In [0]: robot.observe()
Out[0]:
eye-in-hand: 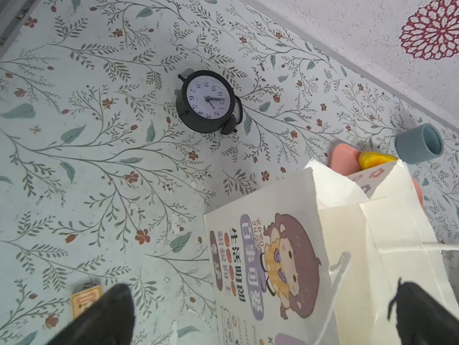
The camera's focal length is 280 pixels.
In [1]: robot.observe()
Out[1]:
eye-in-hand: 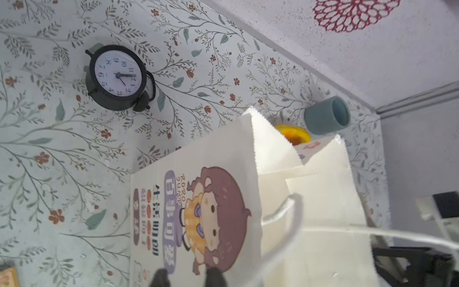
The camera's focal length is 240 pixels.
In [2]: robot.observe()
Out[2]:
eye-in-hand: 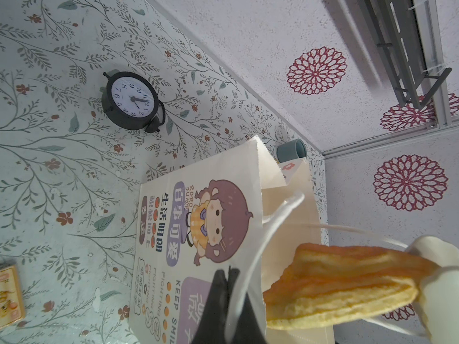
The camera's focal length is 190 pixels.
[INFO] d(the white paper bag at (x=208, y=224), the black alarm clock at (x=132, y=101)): 30.2 cm
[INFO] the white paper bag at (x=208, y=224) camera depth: 13.3 cm
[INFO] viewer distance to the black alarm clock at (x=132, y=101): 34.1 cm
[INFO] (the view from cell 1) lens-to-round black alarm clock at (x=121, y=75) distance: 34.6 cm
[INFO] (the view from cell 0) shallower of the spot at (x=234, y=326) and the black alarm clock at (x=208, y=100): the spot at (x=234, y=326)
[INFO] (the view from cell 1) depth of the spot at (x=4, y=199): 25.9 cm
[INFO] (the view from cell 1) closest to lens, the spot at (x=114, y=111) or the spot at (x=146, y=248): the spot at (x=146, y=248)
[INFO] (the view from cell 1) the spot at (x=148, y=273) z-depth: 26.7 cm
